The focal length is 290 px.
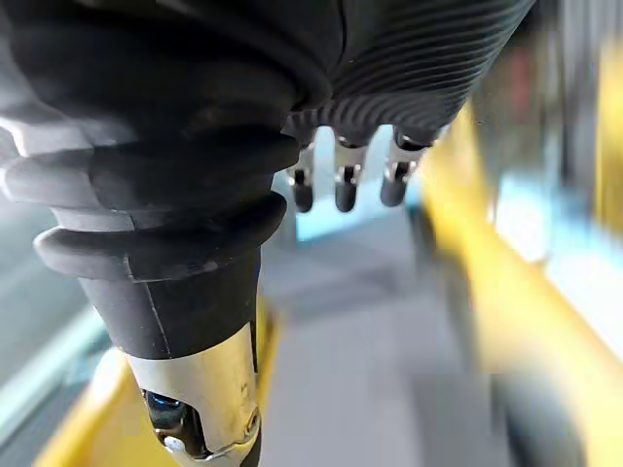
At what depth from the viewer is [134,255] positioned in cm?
5.9

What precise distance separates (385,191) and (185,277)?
151 mm

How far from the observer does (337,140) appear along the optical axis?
0.145 meters

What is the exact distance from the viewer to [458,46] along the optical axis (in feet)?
0.238

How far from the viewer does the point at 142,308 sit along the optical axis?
7.0 cm

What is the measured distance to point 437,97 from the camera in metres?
0.094

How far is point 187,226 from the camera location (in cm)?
6.1

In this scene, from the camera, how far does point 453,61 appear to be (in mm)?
78

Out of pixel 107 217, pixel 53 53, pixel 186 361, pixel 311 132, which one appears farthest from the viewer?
pixel 311 132

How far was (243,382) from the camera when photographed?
10.1cm

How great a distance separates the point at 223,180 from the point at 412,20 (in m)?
0.055

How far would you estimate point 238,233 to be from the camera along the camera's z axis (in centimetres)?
6.7

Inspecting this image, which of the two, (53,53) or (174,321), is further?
(174,321)

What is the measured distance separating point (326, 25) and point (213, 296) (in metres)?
0.064

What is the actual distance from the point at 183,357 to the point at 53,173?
5.4 cm

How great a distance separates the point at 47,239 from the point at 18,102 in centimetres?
3.1

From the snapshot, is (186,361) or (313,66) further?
(186,361)

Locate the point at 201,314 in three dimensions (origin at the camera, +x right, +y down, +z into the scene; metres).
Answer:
(-0.026, 0.018, 0.076)

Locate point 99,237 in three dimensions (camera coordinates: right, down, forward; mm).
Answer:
(-42, -2, 60)

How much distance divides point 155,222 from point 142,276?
12 mm

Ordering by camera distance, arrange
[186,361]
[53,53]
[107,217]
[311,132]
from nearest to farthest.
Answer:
1. [53,53]
2. [107,217]
3. [186,361]
4. [311,132]

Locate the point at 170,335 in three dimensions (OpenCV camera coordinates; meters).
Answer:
(-0.034, 0.023, 0.076)

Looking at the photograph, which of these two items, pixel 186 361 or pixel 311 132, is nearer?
pixel 186 361
